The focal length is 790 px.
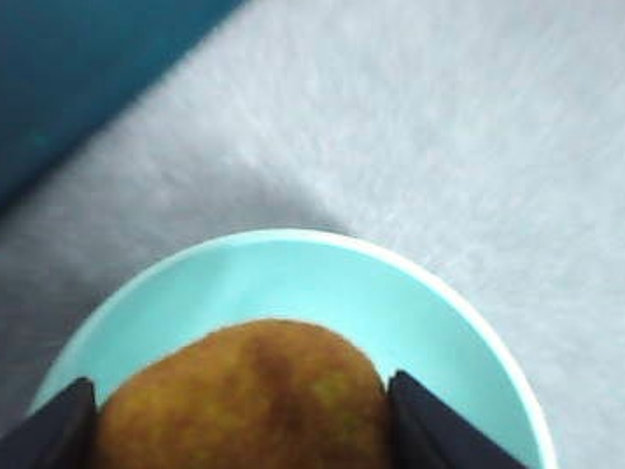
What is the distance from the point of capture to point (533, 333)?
26.0 centimetres

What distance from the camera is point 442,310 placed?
0.206m

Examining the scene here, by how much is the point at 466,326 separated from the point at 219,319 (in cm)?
6.7

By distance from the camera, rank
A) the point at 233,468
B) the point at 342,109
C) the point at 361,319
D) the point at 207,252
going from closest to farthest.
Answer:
1. the point at 233,468
2. the point at 207,252
3. the point at 361,319
4. the point at 342,109

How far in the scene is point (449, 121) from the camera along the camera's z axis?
0.270m

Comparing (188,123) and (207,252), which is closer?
(207,252)

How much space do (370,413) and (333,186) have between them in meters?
0.155

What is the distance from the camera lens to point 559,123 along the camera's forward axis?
279 mm

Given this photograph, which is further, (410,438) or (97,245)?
(97,245)

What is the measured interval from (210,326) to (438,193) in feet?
0.295

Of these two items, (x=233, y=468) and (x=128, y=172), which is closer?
(x=233, y=468)

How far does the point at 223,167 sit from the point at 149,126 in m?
0.027

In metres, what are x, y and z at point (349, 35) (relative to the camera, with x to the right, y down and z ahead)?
(0.012, -0.068, 0.270)

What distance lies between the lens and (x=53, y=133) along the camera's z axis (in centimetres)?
23.6

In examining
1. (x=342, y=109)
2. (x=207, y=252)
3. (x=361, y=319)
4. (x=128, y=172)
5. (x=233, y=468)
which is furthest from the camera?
(x=342, y=109)

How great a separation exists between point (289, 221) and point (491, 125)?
0.078 m

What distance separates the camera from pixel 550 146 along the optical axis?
277mm

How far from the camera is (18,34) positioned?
0.793ft

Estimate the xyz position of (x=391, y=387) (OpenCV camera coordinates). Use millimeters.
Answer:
(11, 22, 118)

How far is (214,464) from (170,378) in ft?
0.048

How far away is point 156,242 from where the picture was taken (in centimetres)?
23.9

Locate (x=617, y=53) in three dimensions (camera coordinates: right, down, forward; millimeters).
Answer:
(107, -64, 291)

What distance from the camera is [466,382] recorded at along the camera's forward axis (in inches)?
8.26
